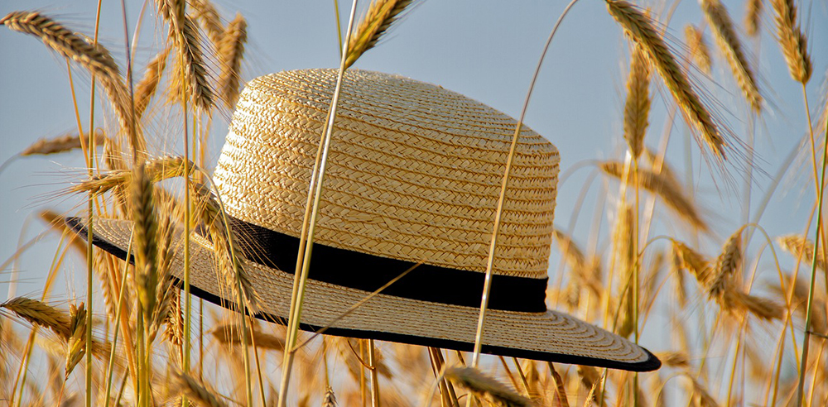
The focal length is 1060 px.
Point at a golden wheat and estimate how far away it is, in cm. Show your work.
Position in the image: (637, 102)
Edge pixels: (634, 158), (639, 47)
Size in the image = √((639 − 634)² + (158 − 47)²) = 111 px
True size ≈ 7.1 cm
Distance from the camera = focal length × true size / size in the image = 1060 × 7.1 / 111 = 67.8 cm
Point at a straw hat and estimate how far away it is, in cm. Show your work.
Position in the image: (392, 218)
Edge pixels: (223, 152), (657, 359)
Size in the image = √((657 − 223)² + (359 − 152)²) = 481 px
True size ≈ 25.4 cm
Distance from the camera = focal length × true size / size in the image = 1060 × 25.4 / 481 = 56.0 cm
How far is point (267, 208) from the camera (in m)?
0.554
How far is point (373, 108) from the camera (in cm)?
55.6
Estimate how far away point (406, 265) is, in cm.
55.6
